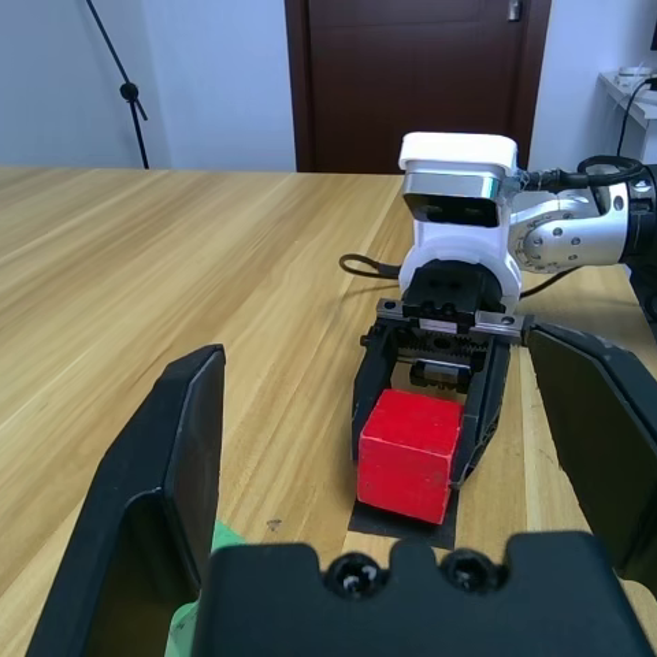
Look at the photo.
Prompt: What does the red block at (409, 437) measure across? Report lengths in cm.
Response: Something like 4.0 cm.

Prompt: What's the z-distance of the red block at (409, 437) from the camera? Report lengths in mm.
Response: I'd say 236 mm.

